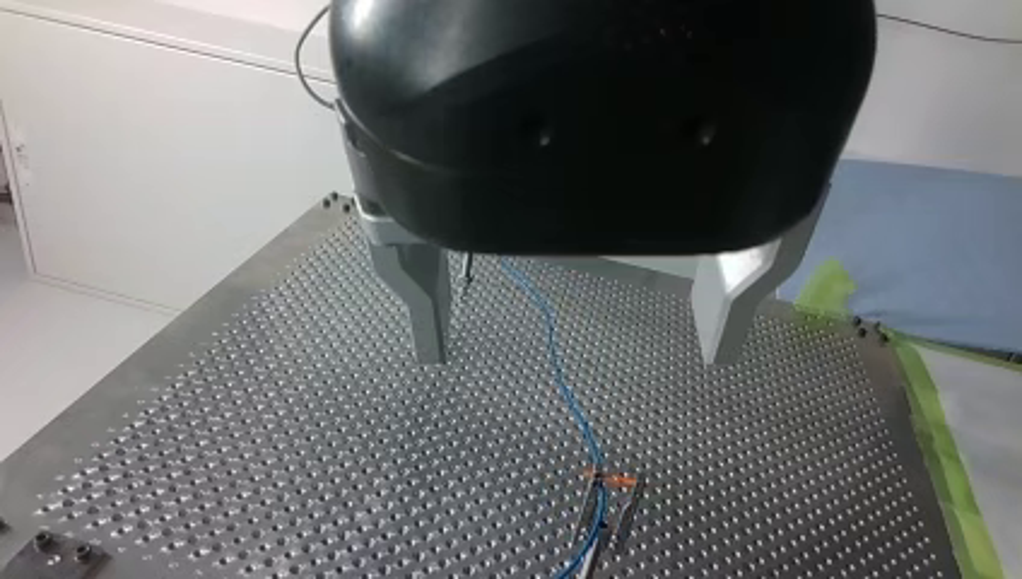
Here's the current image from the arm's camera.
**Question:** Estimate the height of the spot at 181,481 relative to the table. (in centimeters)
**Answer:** Approximately 0 centimetres.

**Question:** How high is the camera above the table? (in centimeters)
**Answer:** Approximately 46 centimetres.

